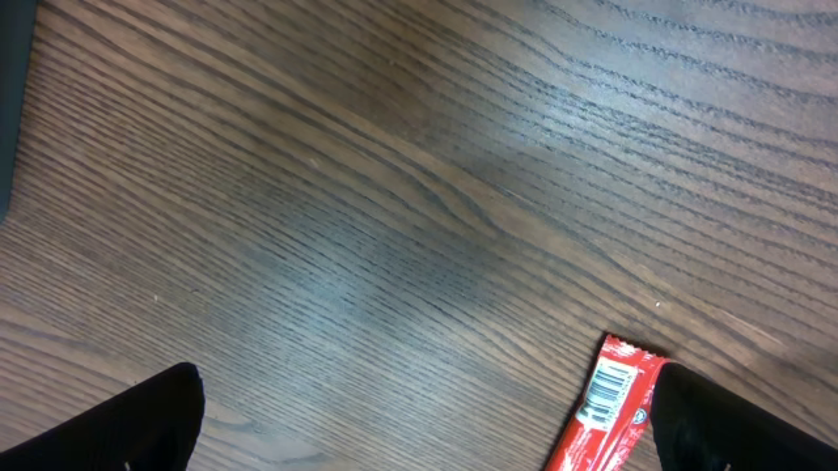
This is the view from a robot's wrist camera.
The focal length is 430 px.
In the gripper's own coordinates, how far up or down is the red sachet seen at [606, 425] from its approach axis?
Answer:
Down: 9.1 cm.
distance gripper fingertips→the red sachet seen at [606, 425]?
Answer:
14.1 cm.
